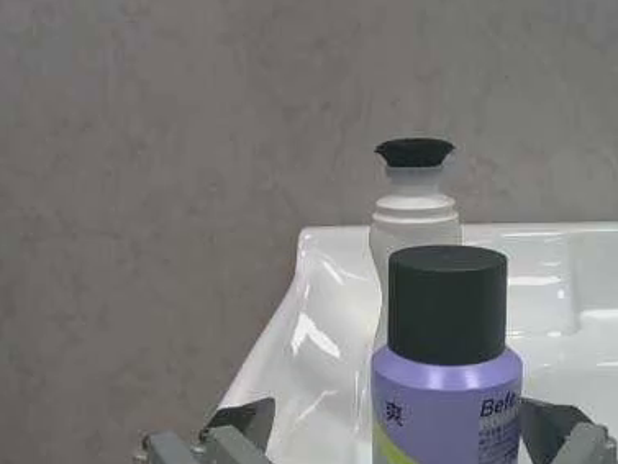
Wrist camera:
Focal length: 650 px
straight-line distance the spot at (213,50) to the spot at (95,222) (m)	0.174
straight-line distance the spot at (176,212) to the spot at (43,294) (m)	0.142
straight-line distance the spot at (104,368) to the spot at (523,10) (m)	0.459
